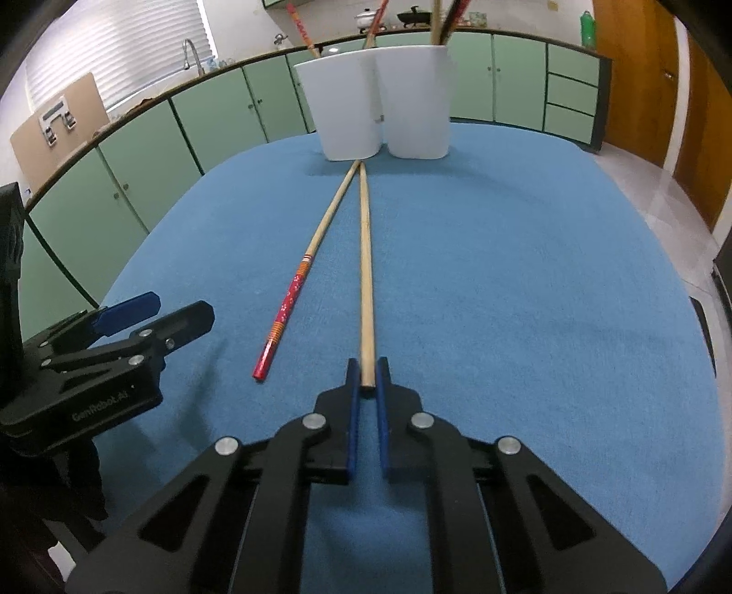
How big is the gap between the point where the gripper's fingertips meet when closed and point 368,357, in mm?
9

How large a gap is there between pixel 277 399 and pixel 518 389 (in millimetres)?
119

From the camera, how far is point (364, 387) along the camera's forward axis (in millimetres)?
122

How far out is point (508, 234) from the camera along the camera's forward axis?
0.177 metres

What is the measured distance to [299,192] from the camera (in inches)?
10.22

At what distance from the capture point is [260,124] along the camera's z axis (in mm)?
1376

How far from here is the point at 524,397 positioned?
0.364ft

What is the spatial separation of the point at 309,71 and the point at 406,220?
7.04 inches

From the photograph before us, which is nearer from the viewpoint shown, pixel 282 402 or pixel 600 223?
pixel 282 402

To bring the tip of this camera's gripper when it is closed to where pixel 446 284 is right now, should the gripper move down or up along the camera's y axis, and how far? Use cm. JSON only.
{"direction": "up", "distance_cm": 4.5}

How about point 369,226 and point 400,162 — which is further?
point 400,162

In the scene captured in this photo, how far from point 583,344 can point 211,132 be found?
1.658 metres

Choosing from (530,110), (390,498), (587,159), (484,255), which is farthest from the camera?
(530,110)

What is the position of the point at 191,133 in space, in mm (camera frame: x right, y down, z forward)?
(-889, -844, 1041)

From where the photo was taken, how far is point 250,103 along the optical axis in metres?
1.243

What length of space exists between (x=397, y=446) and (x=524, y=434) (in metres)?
0.072

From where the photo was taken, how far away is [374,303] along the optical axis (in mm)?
160

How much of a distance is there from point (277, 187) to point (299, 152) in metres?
0.095

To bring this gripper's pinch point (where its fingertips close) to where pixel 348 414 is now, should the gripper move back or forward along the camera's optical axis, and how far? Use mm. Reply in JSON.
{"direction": "back", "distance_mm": 46}

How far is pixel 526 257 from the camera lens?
0.162 meters

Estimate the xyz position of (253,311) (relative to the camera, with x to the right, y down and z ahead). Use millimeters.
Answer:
(-73, 8, 172)

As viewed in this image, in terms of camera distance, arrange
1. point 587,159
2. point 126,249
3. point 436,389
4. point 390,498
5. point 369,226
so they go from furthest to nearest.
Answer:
point 126,249 → point 587,159 → point 369,226 → point 436,389 → point 390,498

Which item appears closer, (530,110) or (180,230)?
(180,230)

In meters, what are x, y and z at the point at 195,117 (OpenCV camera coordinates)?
(-0.874, -0.929, 1.013)

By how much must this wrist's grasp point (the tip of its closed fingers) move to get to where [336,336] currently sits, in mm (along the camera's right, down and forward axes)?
(-17, -16, 20)

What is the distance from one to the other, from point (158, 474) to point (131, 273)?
0.245 meters

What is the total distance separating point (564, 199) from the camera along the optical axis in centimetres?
19.5
